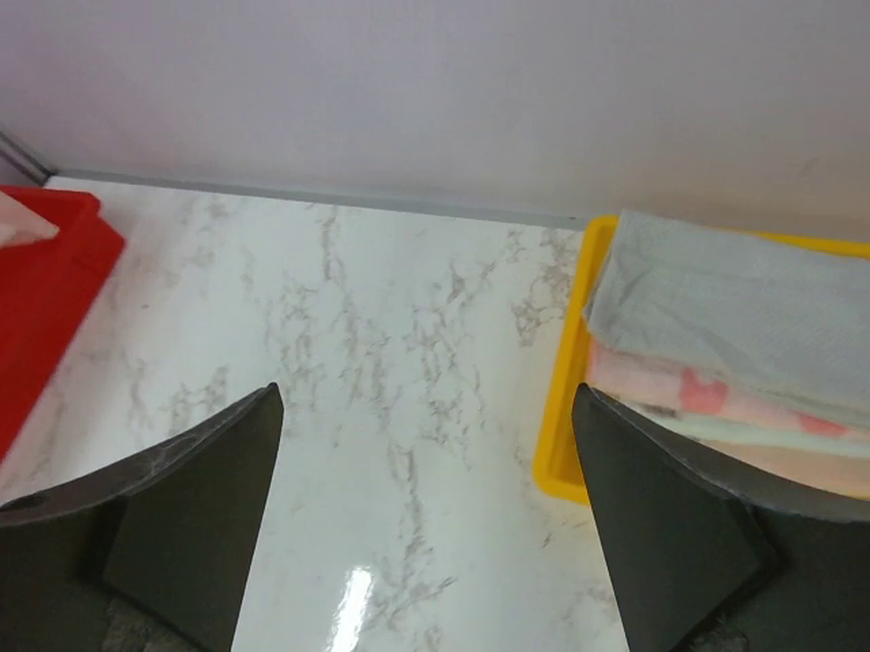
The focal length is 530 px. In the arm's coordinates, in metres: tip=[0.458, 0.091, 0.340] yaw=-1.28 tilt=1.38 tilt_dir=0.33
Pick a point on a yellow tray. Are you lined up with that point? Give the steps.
Yellow tray: at (560, 408)
Where the gripper would land if lowered straight down: (516, 545)
Gap right in the picture ≈ 0.046 m
Gap up in the picture ≈ 0.088 m
Picture right, in the arm's axes = (cos(yaw), sin(yaw)) = (cos(-1.28), sin(-1.28)) = (0.287, -0.958)
Picture up, in the arm's axes = (-sin(yaw), cos(yaw)) = (0.958, 0.287)
Move = gap right · picture right + gap up · picture up = 0.046 · (0.287, -0.958) + 0.088 · (0.958, 0.287) = (0.098, -0.019) m
Goal = tip + move = (0.458, 0.091) + (0.098, -0.019) = (0.556, 0.072) m
Length of the move = √(0.098² + (-0.019)²) = 0.100 m
Lined up (within 0.02 m)? 0.100 ≥ 0.02, so no
